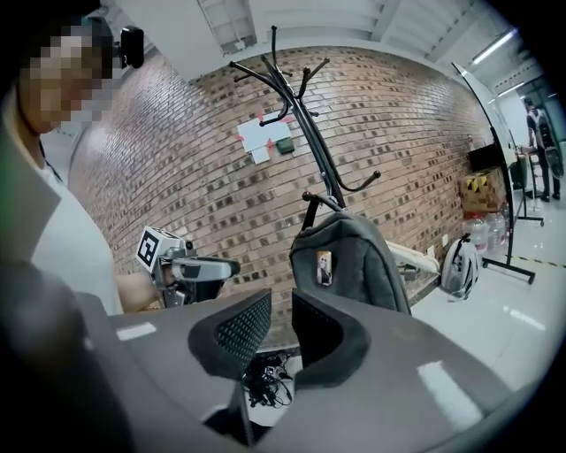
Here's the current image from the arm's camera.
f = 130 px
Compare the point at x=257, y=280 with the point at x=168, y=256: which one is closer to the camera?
point at x=168, y=256
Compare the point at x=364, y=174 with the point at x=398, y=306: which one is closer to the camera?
point at x=398, y=306
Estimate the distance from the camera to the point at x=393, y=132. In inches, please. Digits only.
26.7
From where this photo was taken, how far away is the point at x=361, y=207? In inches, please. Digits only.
28.6
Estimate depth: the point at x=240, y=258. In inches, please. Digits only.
30.3
